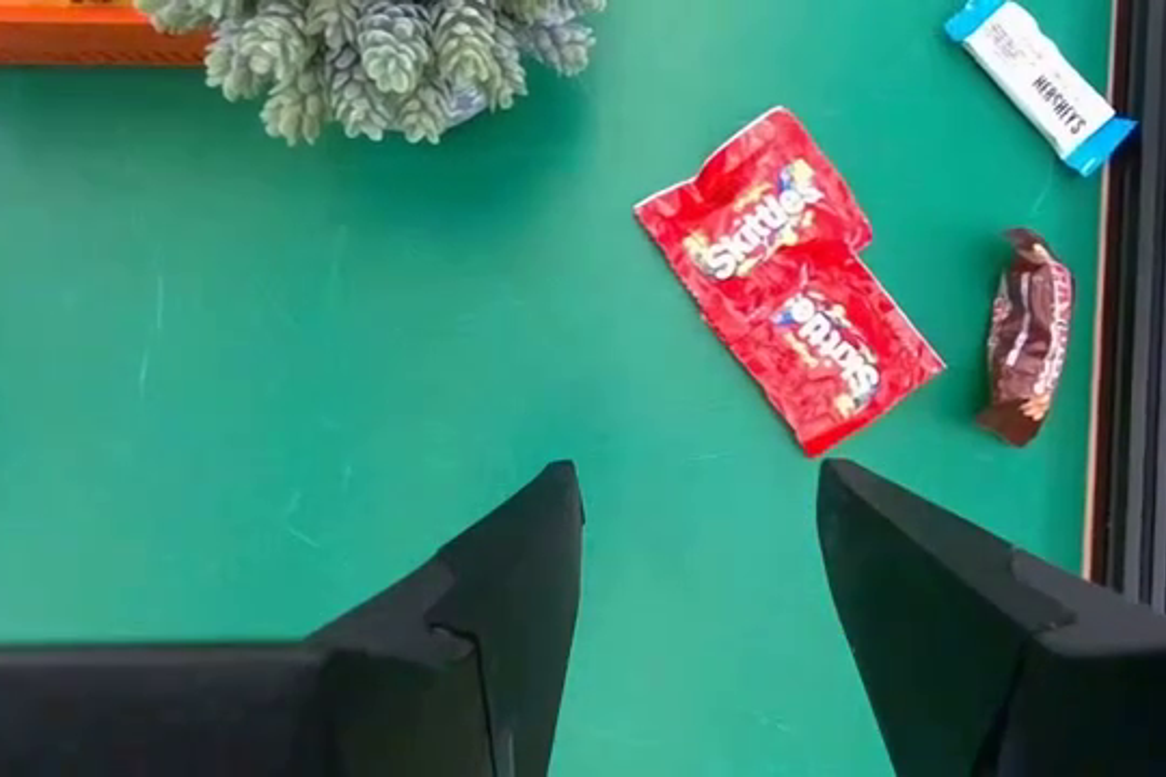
Suppose the gripper picks items starting from the bottom of the frame and working up. Which of the blue-white wrapper or the dark brown bar does it pick first?
Answer: the dark brown bar
If an object sitting exactly at the photo's centre swapped places with the blue-white wrapper, which way would that object move, left or right?
Answer: right
Is a small rightward camera yaw a good way to centre the blue-white wrapper?
Answer: yes
